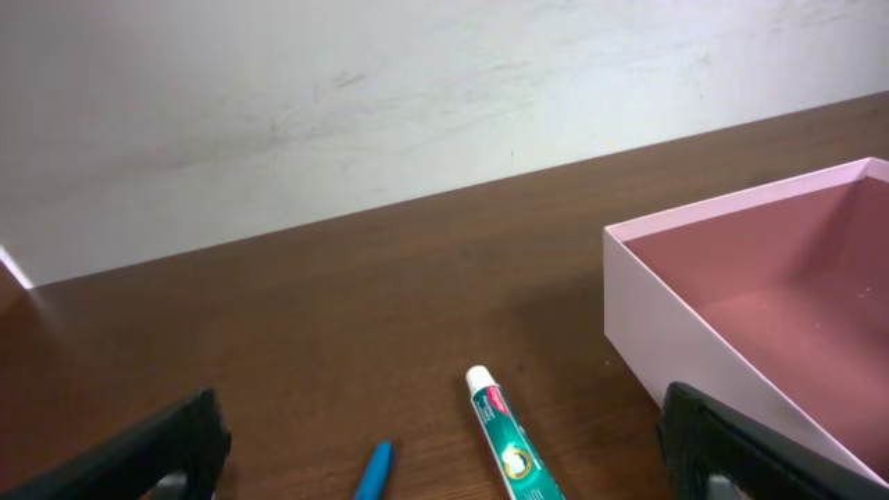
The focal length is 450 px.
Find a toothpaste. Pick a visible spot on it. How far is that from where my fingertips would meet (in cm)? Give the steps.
Where the fingertips would meet: pixel (441, 411), depth ≈ 9.5 cm
Toothpaste: pixel (520, 457), depth ≈ 24.3 cm
Forward = object depth − fingertip depth = 24.3 − 9.5 = 14.8 cm
Right of the fingertips ≈ 4.1 cm
Down from the fingertips ≈ 7.8 cm
Straight-line distance = √(forward² + right² + down²) = √(14.8² + 4.1² + 7.8²) = 17.2 cm
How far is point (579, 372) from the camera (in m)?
0.310
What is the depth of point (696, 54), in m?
0.567
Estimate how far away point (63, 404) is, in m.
0.384
